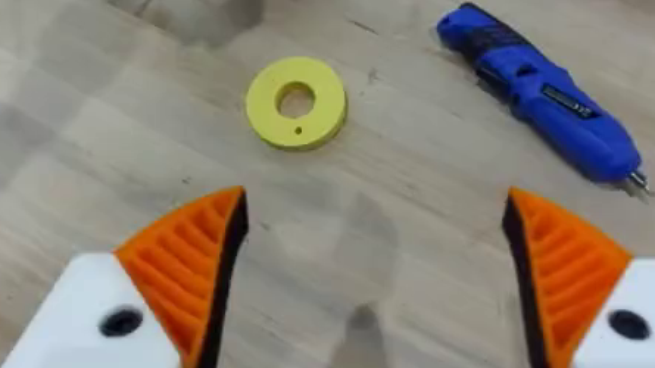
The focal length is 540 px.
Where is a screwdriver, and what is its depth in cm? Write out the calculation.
Location: (523, 77)
Edge pixels: (530, 125), (571, 81)
Apparent size = sqrt((571 - 530)^2 + (125 - 81)^2) = 60 px
True size ≈ 4.8 cm
Depth = focal length * true size / apparent size = 540 * 4.8 / 60 = 43.2 cm
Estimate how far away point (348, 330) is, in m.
0.429
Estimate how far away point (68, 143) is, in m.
0.501
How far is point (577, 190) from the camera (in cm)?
45.2
